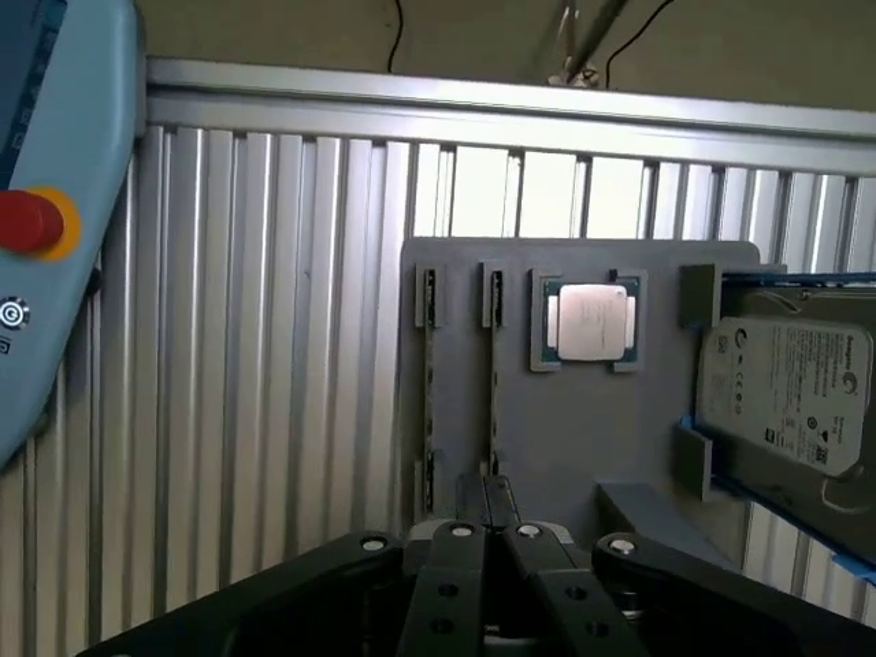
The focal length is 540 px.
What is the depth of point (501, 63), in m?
1.110
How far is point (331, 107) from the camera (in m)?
0.308
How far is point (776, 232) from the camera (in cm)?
31.5
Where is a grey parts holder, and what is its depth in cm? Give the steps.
Pixel: (572, 424)
Edges: (574, 537), (580, 240)
Span in pixels = sqrt((580 - 574)^2 + (537 - 240)^2) = 297 px
Real span ≈ 17.5 cm
Distance = focal length * real span / span in pixels = 540 * 17.5 / 297 = 31.8 cm
